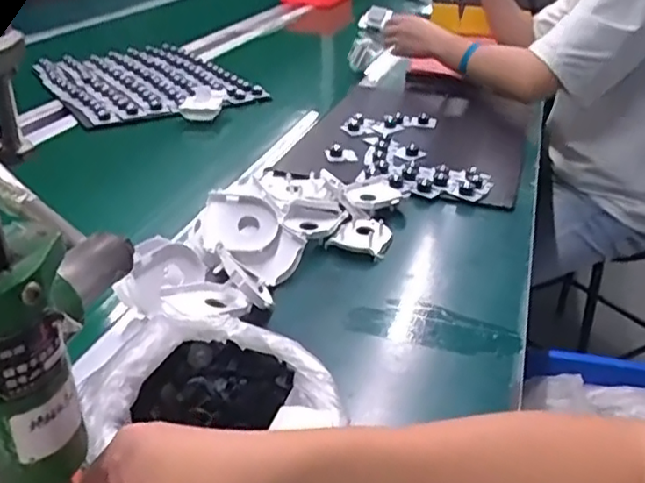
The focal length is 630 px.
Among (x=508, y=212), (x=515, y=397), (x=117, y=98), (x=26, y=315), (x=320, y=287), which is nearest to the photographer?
(x=26, y=315)

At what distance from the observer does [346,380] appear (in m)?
0.563

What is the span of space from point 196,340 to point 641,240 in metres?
0.994

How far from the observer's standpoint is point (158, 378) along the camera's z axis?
49.0 centimetres

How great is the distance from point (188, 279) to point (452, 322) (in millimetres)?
277

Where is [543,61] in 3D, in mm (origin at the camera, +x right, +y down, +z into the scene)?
(368, -299, 1044)

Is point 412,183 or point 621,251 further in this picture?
point 621,251

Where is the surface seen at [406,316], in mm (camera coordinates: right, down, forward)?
(86, 76, 639)

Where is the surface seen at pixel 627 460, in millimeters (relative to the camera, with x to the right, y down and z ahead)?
(160, 115, 325)

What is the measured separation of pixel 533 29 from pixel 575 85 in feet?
1.180

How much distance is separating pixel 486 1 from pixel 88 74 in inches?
33.08

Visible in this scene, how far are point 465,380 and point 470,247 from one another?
8.62 inches

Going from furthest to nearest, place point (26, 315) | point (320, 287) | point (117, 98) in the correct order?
point (117, 98) > point (320, 287) > point (26, 315)

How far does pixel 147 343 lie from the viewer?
0.474 m

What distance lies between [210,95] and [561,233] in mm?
691

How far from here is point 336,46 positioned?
7.260 feet

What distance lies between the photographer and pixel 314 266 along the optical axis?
2.363 feet

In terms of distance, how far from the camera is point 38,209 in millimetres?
317

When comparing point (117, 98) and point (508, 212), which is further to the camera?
point (117, 98)

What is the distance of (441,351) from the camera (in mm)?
603

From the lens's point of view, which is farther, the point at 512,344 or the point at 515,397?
the point at 512,344

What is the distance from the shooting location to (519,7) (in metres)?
1.307

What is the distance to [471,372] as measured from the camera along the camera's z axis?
1.888 ft
